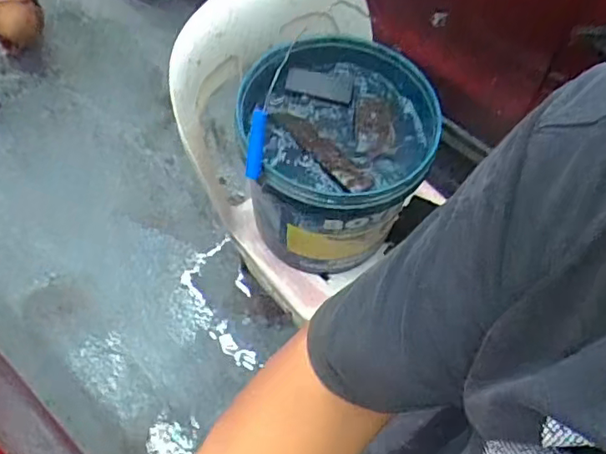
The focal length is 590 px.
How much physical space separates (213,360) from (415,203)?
0.669 m

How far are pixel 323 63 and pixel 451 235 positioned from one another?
0.714 metres

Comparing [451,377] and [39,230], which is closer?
[451,377]

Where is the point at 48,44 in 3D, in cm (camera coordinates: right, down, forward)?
(-87.6, -62.9, 204.5)

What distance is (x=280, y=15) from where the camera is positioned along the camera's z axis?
99.0 cm

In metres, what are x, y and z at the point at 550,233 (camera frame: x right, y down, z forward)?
(0.107, 0.003, 0.256)

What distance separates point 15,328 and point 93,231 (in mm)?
336

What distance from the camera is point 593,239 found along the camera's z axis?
237mm

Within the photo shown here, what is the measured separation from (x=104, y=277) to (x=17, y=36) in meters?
0.966

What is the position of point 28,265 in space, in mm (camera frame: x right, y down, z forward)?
(-738, 104, 1597)

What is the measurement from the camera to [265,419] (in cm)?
39.4

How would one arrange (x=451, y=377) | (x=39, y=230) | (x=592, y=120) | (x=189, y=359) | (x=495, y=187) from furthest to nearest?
(x=39, y=230), (x=189, y=359), (x=451, y=377), (x=495, y=187), (x=592, y=120)

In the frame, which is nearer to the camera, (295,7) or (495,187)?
(495,187)

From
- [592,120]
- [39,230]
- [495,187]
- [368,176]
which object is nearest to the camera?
[592,120]

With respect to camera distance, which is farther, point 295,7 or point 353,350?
point 295,7

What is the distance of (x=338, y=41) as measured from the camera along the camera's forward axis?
964mm

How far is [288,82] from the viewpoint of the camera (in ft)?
3.178

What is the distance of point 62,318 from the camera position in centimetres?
152.8

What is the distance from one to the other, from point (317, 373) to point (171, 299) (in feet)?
4.006

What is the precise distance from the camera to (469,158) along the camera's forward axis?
1253 millimetres

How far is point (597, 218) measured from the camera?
0.238 m

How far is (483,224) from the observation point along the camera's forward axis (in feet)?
0.984

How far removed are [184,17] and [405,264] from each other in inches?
77.48
